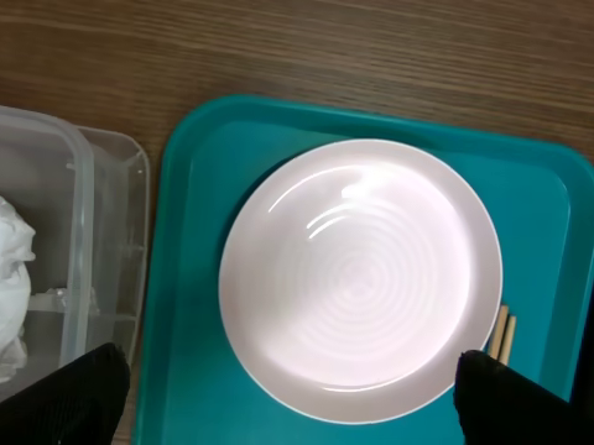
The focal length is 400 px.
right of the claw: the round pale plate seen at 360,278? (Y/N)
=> Y
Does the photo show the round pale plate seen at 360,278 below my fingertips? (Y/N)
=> N
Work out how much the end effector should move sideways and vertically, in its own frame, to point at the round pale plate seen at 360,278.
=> right: 4.6 cm and down: 8.2 cm
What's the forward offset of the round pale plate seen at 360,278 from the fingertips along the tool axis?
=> 15.8 cm
